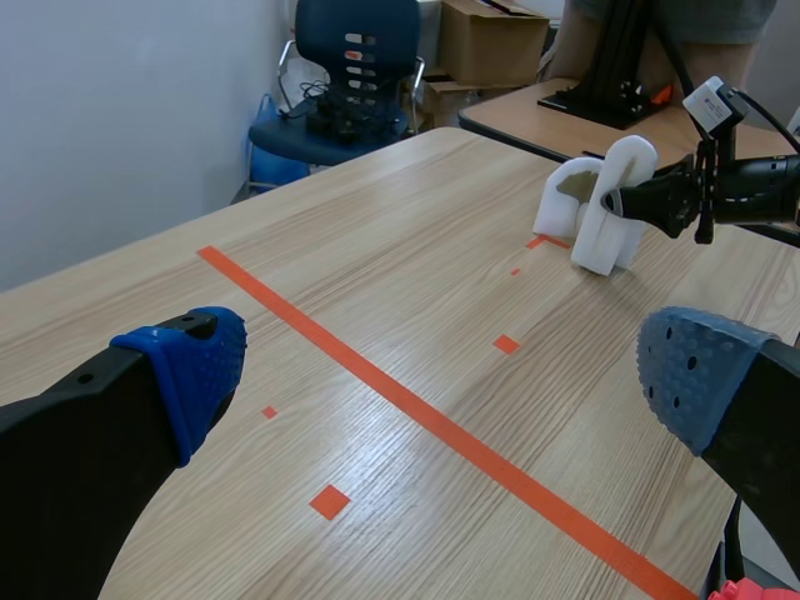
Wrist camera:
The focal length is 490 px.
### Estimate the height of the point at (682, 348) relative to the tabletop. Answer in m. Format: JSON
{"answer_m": 0.249}

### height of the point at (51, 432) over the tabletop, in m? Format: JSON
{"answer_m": 0.255}

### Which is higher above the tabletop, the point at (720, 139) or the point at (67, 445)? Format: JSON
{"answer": "point at (67, 445)"}

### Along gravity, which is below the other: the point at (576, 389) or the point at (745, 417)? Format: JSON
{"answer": "point at (576, 389)"}

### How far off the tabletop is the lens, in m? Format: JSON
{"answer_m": 0.313}

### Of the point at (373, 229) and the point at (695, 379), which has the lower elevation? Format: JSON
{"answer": "point at (373, 229)"}

